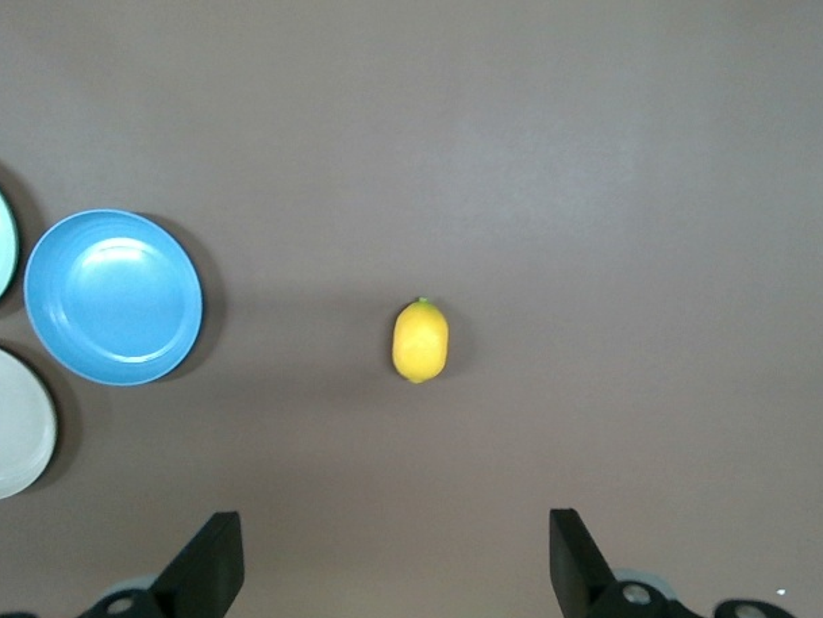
Horizontal and vertical move so the jaws point at the lemon at column 420, row 337 (cm)? Answer in JSON. Count right and up as positive.
Answer: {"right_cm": 0.3, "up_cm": 0.5}
What is the forward (approach-axis) distance from the jaw tips to the lemon at column 420, row 337 (cm)? Answer in JSON.
Answer: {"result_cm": 37.7}
